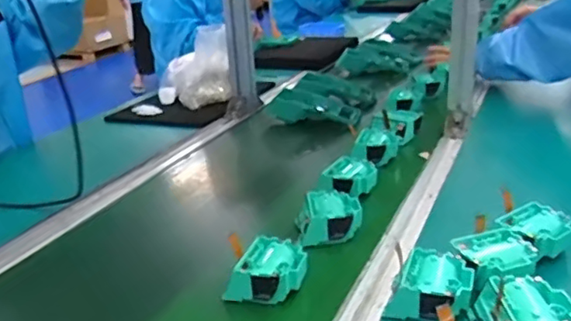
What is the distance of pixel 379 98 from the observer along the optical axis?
1314 millimetres

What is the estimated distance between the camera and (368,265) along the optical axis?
0.666 metres

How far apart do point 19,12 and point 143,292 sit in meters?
0.570

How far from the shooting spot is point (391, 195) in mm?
884

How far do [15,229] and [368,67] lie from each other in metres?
0.988

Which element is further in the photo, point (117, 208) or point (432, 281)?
point (117, 208)

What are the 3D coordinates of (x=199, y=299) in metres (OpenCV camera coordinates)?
(-0.129, 0.210, 0.882)

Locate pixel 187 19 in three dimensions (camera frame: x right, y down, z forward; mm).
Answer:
(-290, -415, 1725)

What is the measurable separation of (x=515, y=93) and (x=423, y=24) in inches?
35.12

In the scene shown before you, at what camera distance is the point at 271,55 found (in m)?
1.805

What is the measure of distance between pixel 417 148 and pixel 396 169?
0.094m

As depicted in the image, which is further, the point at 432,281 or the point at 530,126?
the point at 530,126

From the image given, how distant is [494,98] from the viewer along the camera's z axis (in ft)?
3.927

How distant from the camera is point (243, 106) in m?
1.240

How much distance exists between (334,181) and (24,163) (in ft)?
2.122

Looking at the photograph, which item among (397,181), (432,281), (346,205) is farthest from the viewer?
(397,181)

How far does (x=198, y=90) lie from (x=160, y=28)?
1.621 ft

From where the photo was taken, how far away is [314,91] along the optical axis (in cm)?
126.3

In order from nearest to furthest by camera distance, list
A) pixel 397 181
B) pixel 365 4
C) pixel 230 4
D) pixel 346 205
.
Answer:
1. pixel 346 205
2. pixel 397 181
3. pixel 230 4
4. pixel 365 4

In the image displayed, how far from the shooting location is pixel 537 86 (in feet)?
3.873

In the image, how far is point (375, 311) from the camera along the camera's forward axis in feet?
1.902

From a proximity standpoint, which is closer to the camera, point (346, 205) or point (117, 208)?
point (346, 205)

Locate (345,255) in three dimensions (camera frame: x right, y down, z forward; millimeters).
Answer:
(74, 117, 717)
